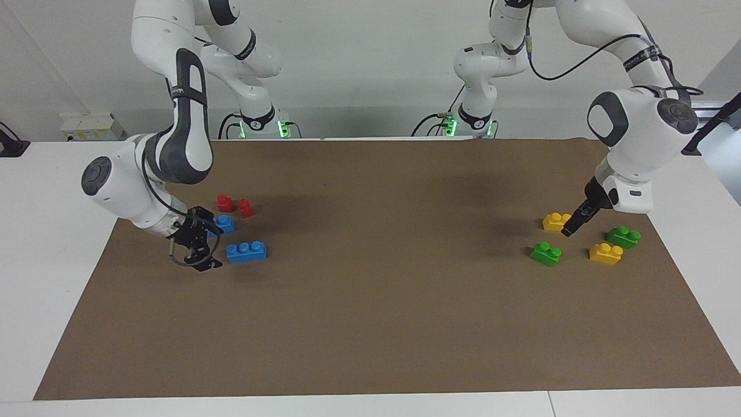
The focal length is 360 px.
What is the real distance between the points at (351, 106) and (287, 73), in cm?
36.6
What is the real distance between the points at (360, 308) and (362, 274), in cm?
9.2
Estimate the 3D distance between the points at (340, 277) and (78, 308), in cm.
64.4
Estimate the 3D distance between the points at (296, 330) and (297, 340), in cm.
2.5
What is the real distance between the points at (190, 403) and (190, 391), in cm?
2.4
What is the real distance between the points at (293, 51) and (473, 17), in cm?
81.2
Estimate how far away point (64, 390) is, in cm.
77.4
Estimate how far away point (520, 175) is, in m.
1.152
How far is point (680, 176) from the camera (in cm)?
118.2
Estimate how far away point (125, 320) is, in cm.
86.3
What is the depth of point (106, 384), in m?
0.783
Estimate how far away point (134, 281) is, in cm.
92.5
